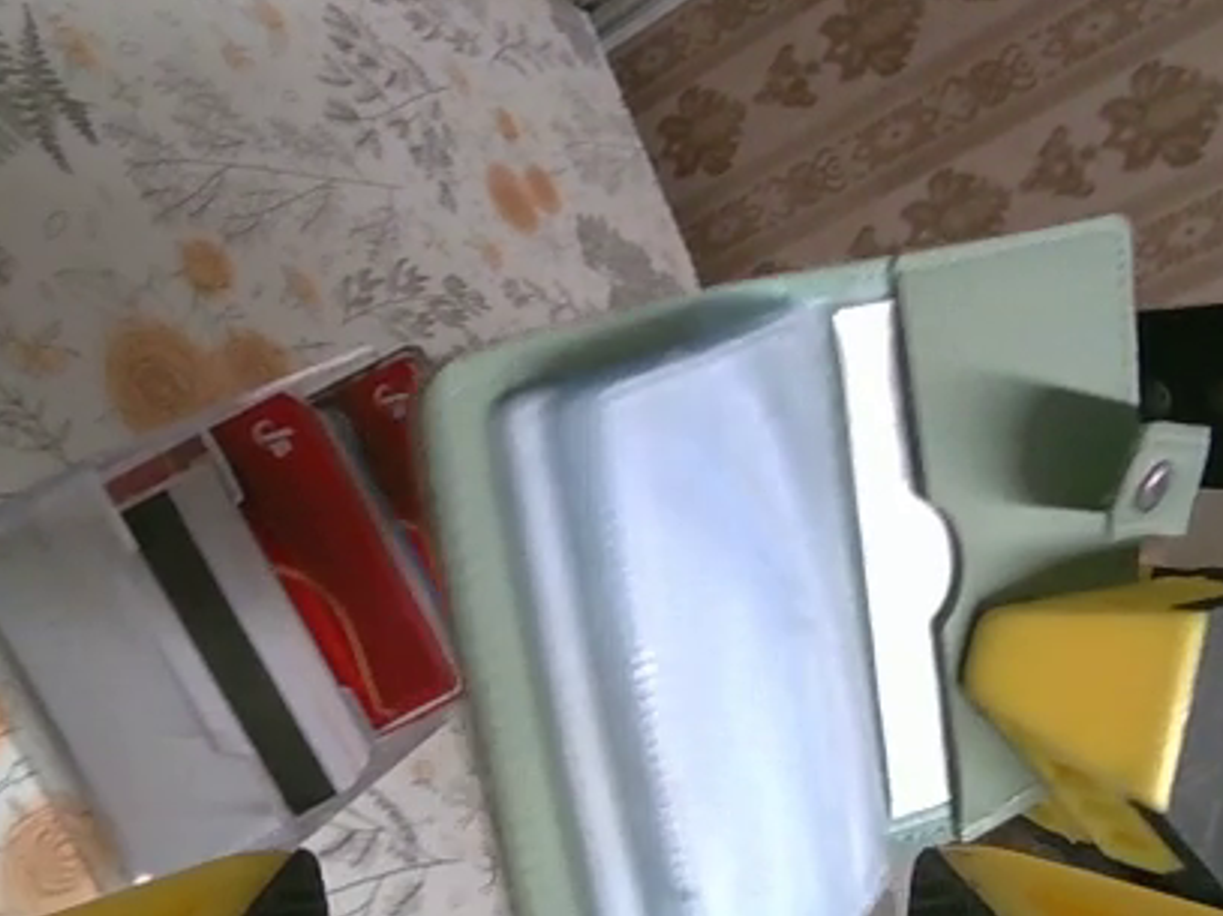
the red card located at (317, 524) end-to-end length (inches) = 4
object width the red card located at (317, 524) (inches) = 1
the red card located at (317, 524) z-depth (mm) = 301
